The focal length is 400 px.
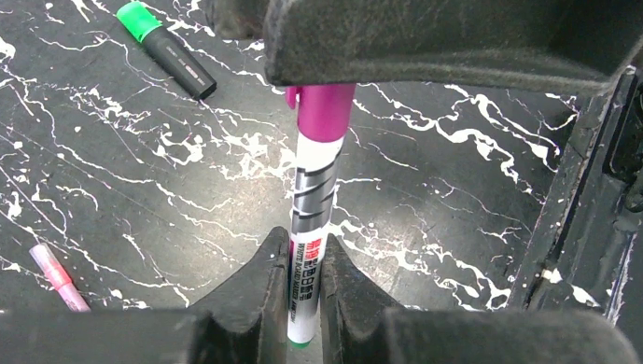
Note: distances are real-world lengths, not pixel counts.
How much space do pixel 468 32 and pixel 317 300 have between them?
0.280ft

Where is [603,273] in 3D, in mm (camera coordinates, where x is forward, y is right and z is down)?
(396, 275, 90)

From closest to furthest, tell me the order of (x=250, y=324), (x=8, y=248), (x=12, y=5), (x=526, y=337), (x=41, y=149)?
(x=526, y=337) < (x=250, y=324) < (x=8, y=248) < (x=41, y=149) < (x=12, y=5)

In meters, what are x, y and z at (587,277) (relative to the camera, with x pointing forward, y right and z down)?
(0.393, 0.258, 0.093)

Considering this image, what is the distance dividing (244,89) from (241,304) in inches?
12.76

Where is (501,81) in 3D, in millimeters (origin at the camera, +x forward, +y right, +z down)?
(78, 34, -19)

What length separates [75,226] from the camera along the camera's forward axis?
0.325m

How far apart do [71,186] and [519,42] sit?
0.354 meters

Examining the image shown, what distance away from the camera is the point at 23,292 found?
1.009 ft

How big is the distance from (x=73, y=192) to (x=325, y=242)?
0.991 feet

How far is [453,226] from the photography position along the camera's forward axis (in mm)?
381

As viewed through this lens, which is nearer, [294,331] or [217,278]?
[294,331]

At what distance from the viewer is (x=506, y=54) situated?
0.083m

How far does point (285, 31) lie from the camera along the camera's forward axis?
0.173 feet

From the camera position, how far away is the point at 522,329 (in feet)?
0.110

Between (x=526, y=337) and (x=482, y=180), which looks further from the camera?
(x=482, y=180)

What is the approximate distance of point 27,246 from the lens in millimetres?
316

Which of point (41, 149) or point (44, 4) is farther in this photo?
point (44, 4)

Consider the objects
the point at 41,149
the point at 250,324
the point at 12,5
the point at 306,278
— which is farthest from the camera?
the point at 12,5

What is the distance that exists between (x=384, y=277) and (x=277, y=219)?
0.108 metres

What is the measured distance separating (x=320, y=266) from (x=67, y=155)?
313mm

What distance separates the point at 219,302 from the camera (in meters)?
0.080

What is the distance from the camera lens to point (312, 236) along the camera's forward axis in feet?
0.363
